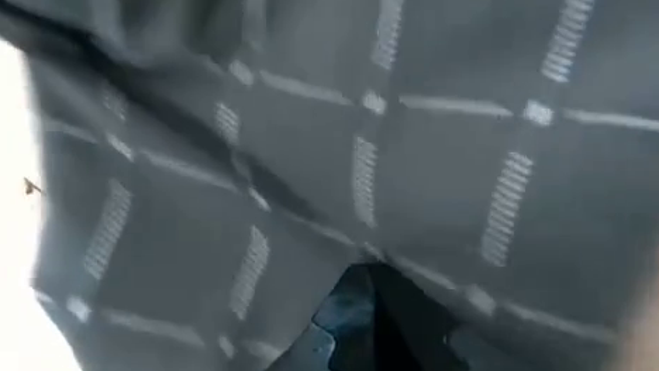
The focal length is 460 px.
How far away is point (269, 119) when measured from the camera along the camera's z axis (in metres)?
0.136

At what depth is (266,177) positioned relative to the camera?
0.134 meters

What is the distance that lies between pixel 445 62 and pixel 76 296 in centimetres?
13.6

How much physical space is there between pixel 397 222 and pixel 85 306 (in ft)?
0.361

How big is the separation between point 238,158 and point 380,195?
0.049 metres

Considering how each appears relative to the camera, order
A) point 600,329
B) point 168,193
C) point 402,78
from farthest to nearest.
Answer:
point 168,193
point 402,78
point 600,329

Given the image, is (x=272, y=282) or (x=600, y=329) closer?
(x=600, y=329)

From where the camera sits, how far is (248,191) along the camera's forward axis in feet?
0.448

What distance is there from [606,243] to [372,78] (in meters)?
0.066

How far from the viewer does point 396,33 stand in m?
0.117

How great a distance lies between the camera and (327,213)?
0.123 m

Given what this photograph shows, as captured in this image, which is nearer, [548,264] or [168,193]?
[548,264]

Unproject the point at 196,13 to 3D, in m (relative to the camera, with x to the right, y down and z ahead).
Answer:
(-0.042, -0.055, 0.148)

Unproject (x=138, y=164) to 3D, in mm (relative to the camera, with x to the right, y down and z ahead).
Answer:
(-63, -7, 152)

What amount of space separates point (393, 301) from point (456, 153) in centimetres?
4.1

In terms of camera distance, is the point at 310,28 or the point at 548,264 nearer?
the point at 548,264

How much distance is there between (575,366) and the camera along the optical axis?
91 millimetres

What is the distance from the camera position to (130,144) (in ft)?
0.504

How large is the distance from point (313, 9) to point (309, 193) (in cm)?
5.3

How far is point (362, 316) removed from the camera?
7.5cm

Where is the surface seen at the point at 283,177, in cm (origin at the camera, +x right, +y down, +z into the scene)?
(-1.3, -0.2, 13.1)

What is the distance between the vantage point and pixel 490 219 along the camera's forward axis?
0.101 metres

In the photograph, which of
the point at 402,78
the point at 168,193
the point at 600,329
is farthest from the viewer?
the point at 168,193
